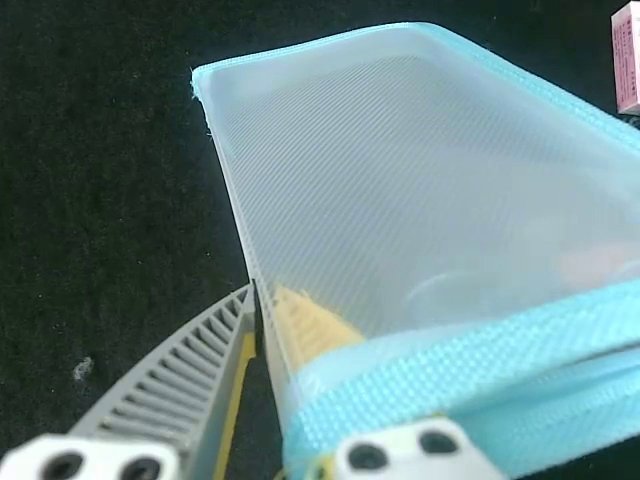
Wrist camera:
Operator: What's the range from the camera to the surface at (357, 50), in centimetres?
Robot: 22.8 cm from the camera.
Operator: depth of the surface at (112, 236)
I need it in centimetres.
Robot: It's about 21.4 cm away.
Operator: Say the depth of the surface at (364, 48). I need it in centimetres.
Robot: I'd say 22.9 cm.
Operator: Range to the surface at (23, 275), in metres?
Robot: 0.210 m.
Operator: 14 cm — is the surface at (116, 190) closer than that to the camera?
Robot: no
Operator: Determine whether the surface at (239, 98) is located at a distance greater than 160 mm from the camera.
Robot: yes
